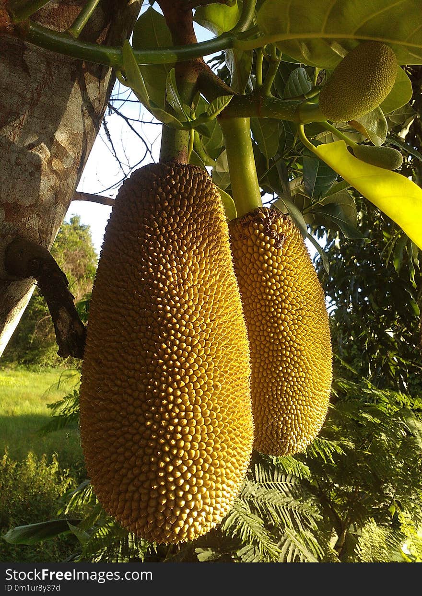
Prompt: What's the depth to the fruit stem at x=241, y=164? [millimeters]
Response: Around 1115 millimeters

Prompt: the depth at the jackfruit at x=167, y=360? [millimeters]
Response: Around 832 millimeters

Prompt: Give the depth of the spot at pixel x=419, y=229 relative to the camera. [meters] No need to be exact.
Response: Around 0.91 meters

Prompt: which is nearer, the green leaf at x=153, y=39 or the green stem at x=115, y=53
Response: The green stem

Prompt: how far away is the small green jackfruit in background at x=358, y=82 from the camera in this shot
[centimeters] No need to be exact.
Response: Around 79 centimeters

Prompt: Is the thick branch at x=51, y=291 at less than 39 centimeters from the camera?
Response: Nope

